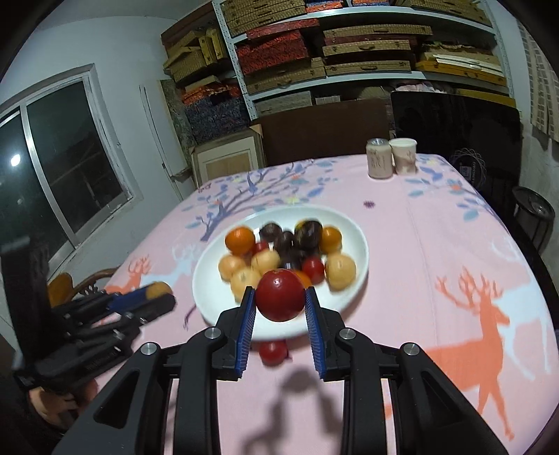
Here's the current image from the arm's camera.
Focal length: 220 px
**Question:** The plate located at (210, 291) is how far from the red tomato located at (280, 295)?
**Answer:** around 0.220 metres

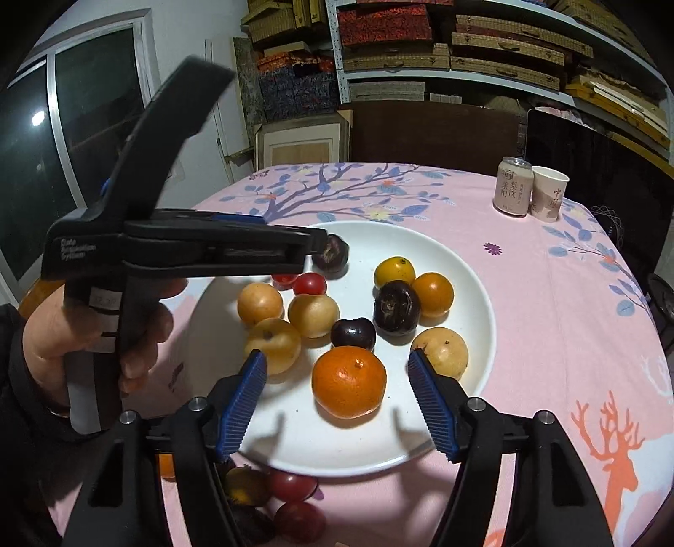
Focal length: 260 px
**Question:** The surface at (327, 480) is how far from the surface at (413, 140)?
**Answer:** around 1.297 metres

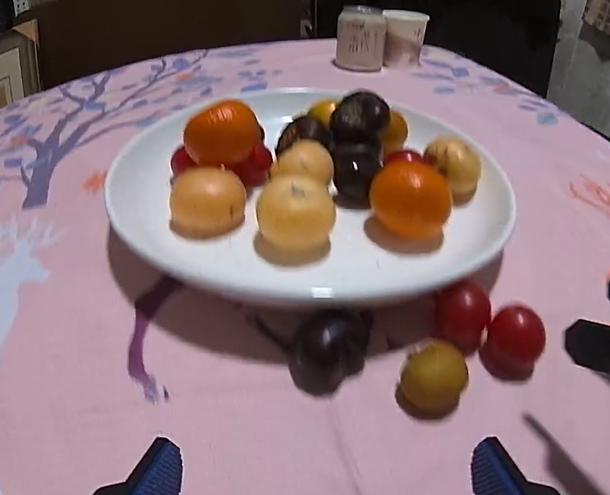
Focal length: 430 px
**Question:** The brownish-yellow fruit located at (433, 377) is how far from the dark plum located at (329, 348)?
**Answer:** around 0.043 metres

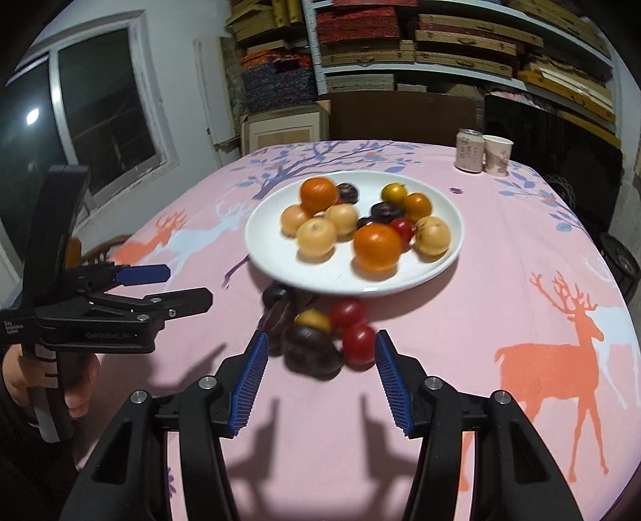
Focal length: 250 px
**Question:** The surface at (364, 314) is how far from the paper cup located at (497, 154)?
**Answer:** around 0.480 metres

